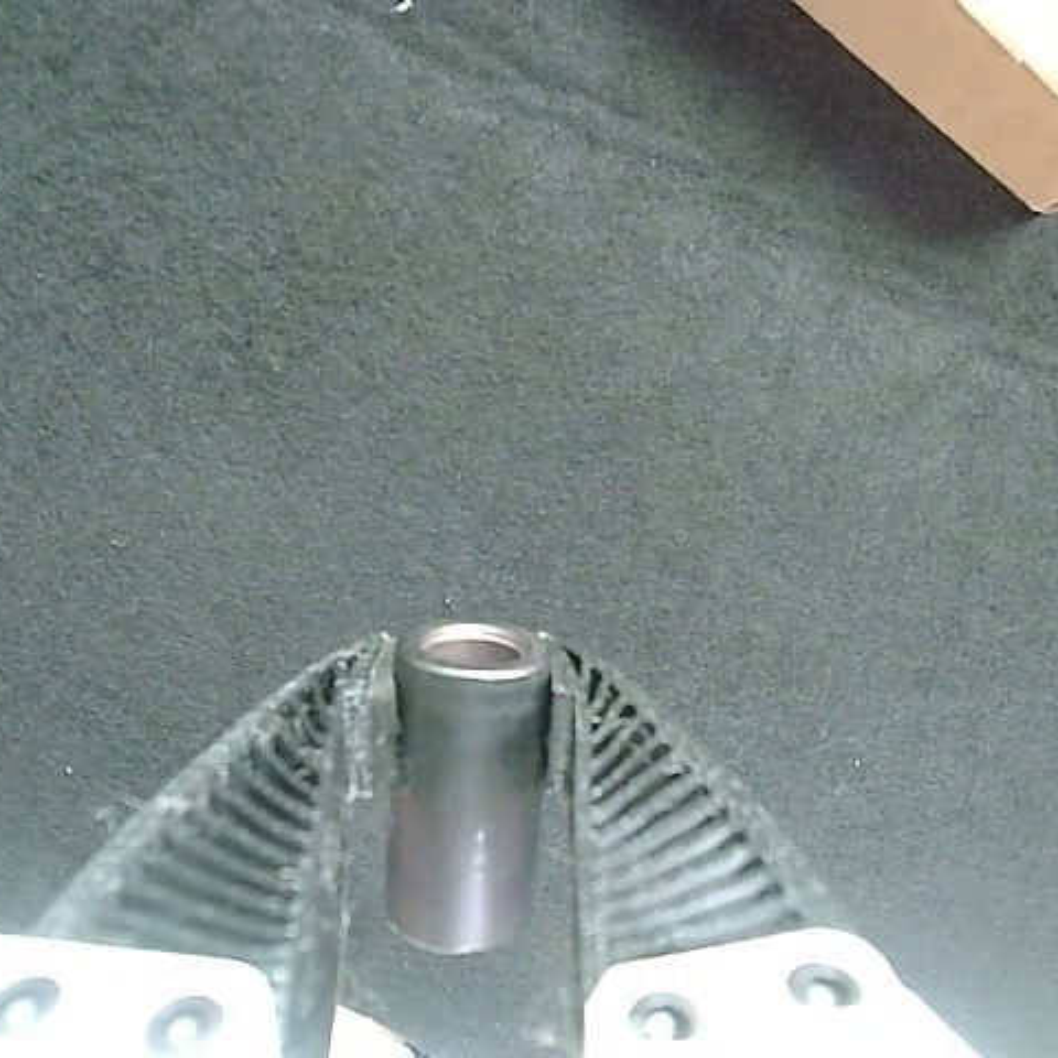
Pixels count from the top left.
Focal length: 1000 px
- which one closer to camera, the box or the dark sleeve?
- the dark sleeve
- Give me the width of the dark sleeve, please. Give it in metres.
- 0.019 m
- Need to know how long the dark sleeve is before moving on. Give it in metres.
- 0.043 m
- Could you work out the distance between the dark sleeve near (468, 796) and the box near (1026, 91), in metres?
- 0.193 m
